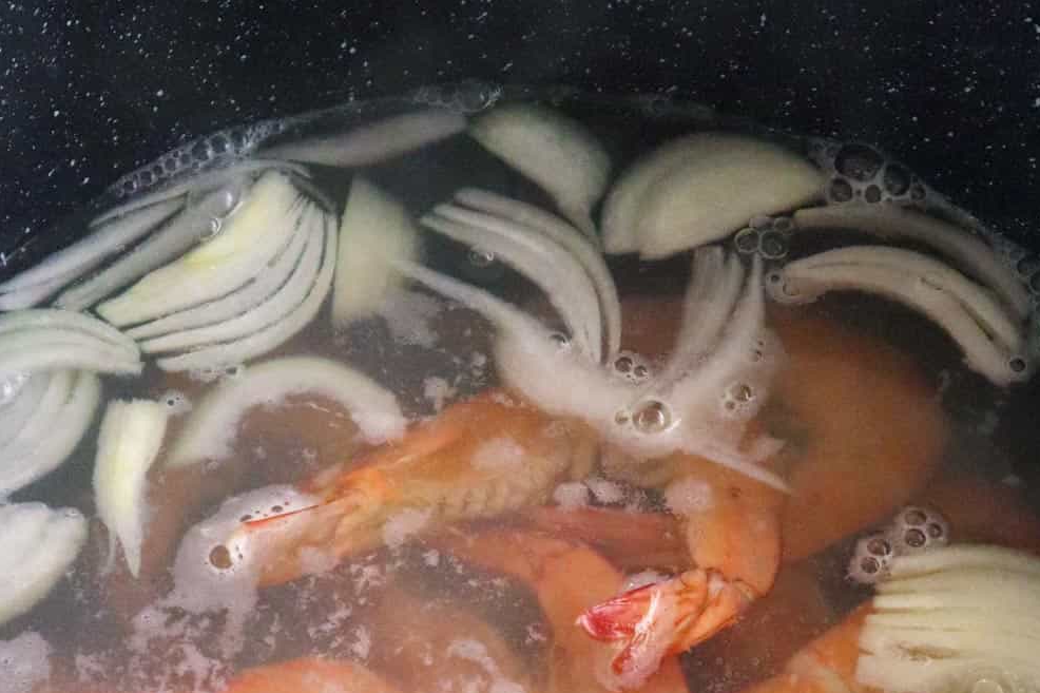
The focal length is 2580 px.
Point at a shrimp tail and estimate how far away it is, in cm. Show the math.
Position in the image: (663, 620)
Edge pixels: (597, 640), (743, 585)
Size in pixels = sqrt((743 - 597)^2 + (640 - 585)^2) = 156 px
Real size: about 2.8 cm
Depth = focal length * real size / size in pixels = 2580 * 2.8 / 156 = 46.3 cm
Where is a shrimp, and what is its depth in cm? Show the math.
Position in the image: (512, 482)
Edge pixels: (243, 522), (774, 558)
Size in pixels = sqrt((774 - 243)^2 + (558 - 522)^2) = 532 px
Real size: about 9.9 cm
Depth = focal length * real size / size in pixels = 2580 * 9.9 / 532 = 48.0 cm
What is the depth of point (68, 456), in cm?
48.7
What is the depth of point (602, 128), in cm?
52.8
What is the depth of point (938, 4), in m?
0.480
